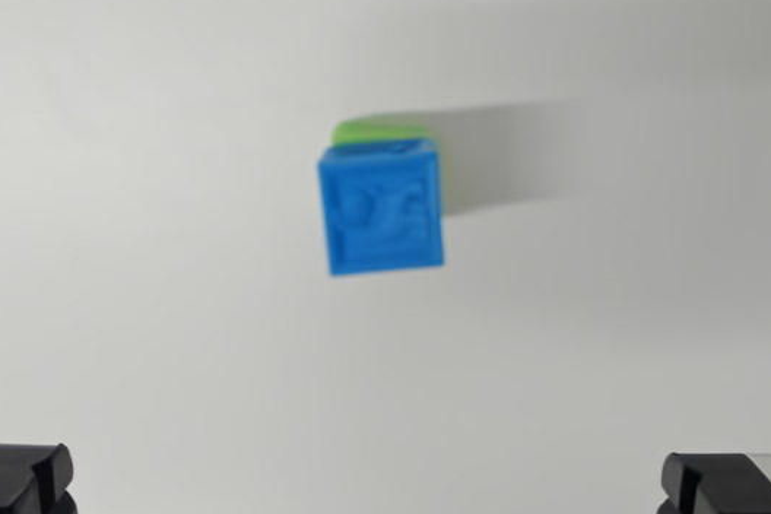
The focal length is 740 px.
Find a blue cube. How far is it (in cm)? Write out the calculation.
Location: (381, 209)
Endpoints: (324, 211), (440, 200)
Apparent span = √((440 - 324)² + (211 - 200)²) = 117 px
Actual span ≈ 5.2 cm
Depth = focal length · actual span / apparent span = 740 · 5.2 / 117 = 32.9 cm
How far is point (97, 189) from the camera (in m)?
0.435
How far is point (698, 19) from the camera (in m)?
0.405
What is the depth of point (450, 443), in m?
0.478
